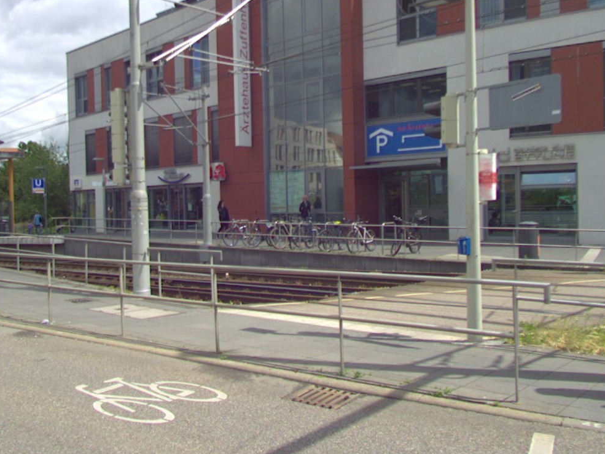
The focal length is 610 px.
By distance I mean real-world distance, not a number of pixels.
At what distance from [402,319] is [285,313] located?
185cm

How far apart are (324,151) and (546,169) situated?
334 inches

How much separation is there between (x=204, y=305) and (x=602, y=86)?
53.3ft

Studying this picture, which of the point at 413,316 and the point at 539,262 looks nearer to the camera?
the point at 539,262

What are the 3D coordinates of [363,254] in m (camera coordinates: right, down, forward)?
(1.91, 0.85, 20.41)

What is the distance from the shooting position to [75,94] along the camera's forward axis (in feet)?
132

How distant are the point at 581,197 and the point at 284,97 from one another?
491 inches

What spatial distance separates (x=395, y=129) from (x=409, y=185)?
2450 mm

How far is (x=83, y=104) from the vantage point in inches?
1572

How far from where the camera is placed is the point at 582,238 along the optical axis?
2247cm

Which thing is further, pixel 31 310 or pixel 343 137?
pixel 343 137

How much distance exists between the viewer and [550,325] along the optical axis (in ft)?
28.8

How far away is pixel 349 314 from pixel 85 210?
42894 mm

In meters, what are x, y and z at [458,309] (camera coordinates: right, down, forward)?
(2.43, 1.26, 10.40)

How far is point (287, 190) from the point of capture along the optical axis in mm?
28119

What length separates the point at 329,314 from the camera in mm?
9924

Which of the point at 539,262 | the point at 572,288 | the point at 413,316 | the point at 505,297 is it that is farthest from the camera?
the point at 572,288

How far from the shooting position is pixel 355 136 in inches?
1017

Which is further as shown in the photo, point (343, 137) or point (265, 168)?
point (265, 168)

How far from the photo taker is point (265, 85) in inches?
1122

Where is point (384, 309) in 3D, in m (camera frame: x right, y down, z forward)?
(1.28, 1.29, 10.36)

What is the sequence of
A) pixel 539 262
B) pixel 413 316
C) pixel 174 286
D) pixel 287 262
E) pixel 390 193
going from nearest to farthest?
pixel 539 262 → pixel 413 316 → pixel 174 286 → pixel 287 262 → pixel 390 193

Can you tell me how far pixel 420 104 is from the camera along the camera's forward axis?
25.1m
